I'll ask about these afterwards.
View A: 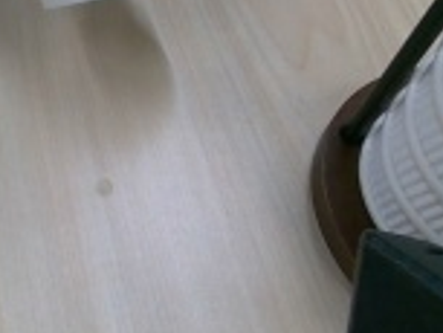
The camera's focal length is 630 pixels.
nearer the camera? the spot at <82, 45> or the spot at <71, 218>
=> the spot at <71, 218>
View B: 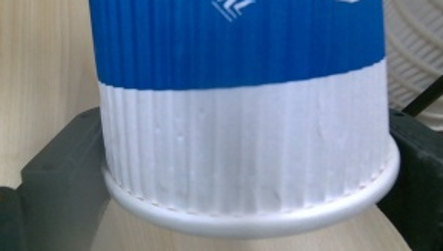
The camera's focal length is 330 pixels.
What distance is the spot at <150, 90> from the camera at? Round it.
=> approximately 6 cm
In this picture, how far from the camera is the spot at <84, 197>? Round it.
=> approximately 7 cm
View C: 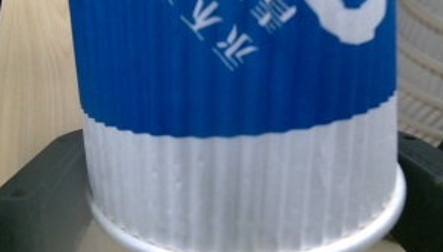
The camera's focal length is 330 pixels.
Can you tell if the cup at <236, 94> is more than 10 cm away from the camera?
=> no
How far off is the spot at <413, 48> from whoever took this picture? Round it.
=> approximately 14 cm
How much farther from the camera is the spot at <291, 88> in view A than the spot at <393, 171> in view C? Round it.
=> 19 cm
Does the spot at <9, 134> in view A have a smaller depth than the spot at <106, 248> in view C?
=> no
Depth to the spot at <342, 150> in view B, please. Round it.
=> approximately 6 cm
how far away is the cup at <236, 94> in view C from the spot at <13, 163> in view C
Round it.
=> approximately 23 cm
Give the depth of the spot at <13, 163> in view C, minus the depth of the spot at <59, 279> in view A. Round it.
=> 3 cm
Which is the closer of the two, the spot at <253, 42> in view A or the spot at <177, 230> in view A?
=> the spot at <177, 230> in view A
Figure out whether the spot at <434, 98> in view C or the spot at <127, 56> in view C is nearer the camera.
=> the spot at <127, 56> in view C
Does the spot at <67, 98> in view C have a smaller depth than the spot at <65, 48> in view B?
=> no
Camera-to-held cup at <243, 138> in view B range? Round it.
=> approximately 6 cm
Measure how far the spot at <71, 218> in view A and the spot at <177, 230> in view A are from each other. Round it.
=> approximately 4 cm
